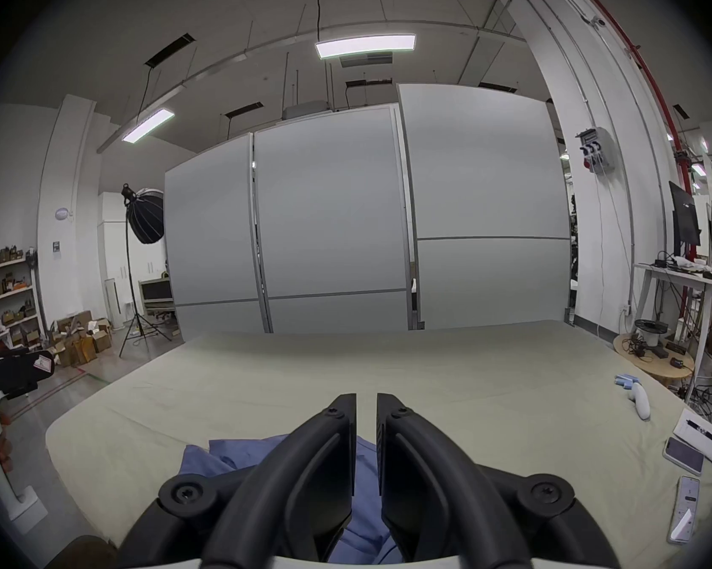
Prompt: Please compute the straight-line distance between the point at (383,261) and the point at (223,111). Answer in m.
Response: approx. 7.53 m

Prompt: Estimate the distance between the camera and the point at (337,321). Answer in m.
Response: approx. 1.57 m

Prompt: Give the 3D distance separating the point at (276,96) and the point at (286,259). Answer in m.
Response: approx. 6.61 m

